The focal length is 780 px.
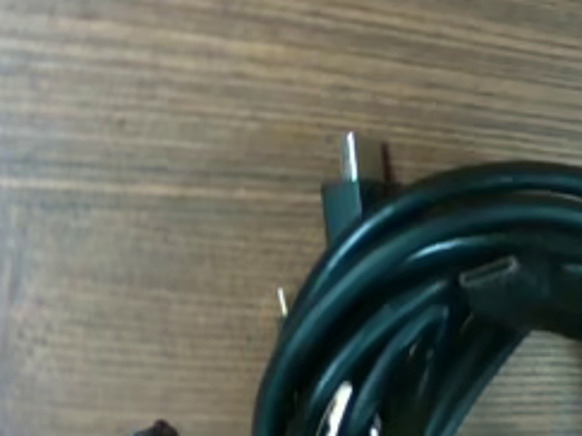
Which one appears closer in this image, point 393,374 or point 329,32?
point 393,374

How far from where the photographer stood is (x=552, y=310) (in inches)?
5.26

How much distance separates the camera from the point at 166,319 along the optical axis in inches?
6.49

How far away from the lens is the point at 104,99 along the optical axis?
16.1 centimetres

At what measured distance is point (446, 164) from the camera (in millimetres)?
169

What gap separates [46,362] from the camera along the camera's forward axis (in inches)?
6.42

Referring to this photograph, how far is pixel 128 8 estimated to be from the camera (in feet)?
0.528

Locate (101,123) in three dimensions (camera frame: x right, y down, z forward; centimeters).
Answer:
(-3.5, -1.8, 16.2)

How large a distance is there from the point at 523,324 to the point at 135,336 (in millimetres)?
76

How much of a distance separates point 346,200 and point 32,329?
0.211 feet

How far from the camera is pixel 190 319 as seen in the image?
165 millimetres

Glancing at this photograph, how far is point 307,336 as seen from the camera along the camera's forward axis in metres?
0.135

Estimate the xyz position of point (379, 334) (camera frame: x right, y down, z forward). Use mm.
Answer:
(15, 20, 135)

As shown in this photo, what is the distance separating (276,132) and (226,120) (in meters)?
0.010

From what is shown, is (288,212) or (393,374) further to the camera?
(288,212)

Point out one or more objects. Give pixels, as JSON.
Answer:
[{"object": "cables", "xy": [511, 394]}]
